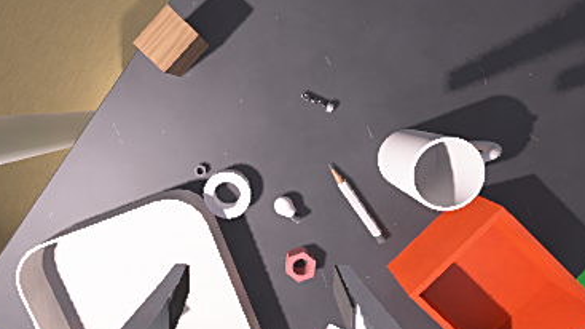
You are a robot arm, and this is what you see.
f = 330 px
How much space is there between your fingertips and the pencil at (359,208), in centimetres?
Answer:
The distance separating the pencil at (359,208) from the fingertips is 24.3 centimetres.
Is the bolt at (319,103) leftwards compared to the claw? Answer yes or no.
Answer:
no
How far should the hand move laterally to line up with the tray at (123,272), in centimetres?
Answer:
The arm's lateral step to align the jaws with the tray at (123,272) is 16.8 centimetres to the left.
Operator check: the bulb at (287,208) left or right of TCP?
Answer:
Horizontally, the bulb at (287,208) is offset from the gripper to the right.
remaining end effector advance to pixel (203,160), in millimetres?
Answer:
In the gripper's forward direction, the gap from the tips to pixel (203,160) measures 222 millimetres.
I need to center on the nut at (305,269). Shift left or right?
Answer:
Relative to the gripper, the nut at (305,269) is on the right.
